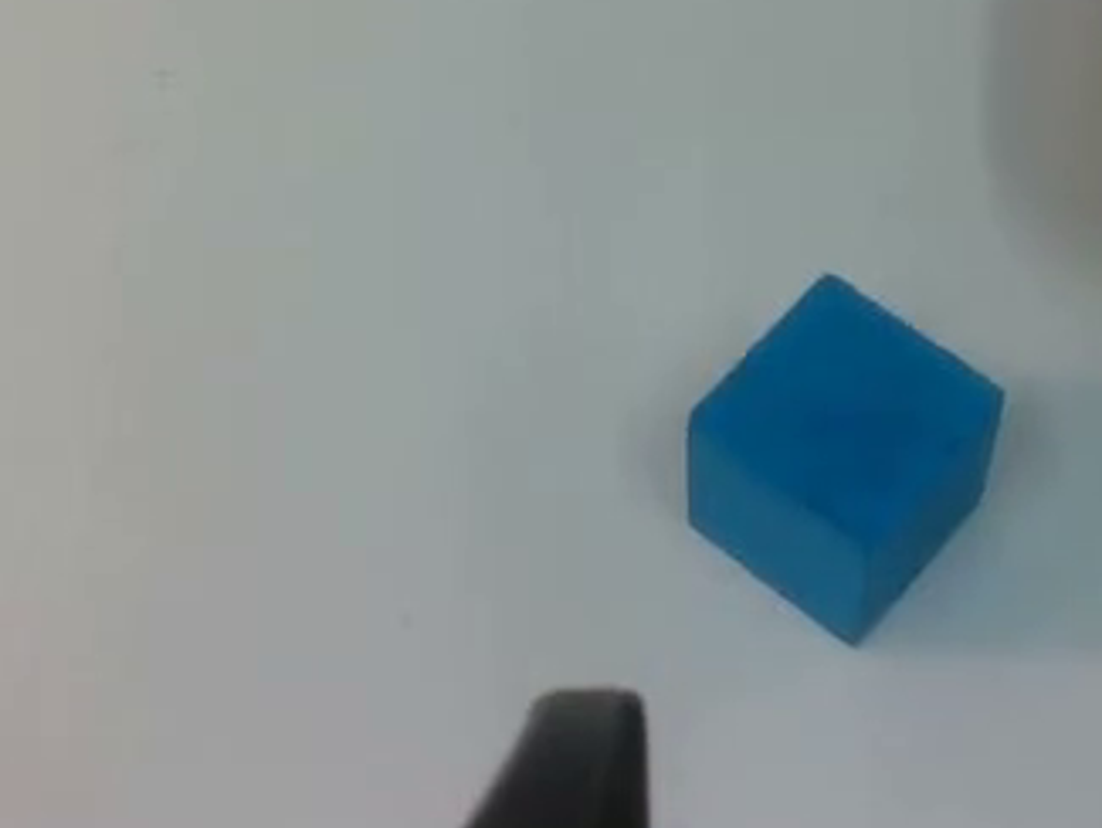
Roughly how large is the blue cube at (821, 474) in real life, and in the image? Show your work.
Physical size: about 6.6 cm
Endpoints: (748, 567), (929, 338)
Size in the image = sqrt((929 - 748)^2 + (567 - 338)^2) = 292 px
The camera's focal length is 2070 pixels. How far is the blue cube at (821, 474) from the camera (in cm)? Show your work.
Depth = focal length * physical size / size in the image = 2070 * 6.6 / 292 = 46.8 cm
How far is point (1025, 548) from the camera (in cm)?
47.2
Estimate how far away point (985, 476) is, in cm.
46.8
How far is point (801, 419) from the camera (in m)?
0.44
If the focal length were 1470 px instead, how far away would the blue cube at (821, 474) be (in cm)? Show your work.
Depth = focal length * physical size / size in the image = 1470 * 6.6 / 292 = 33.2 cm
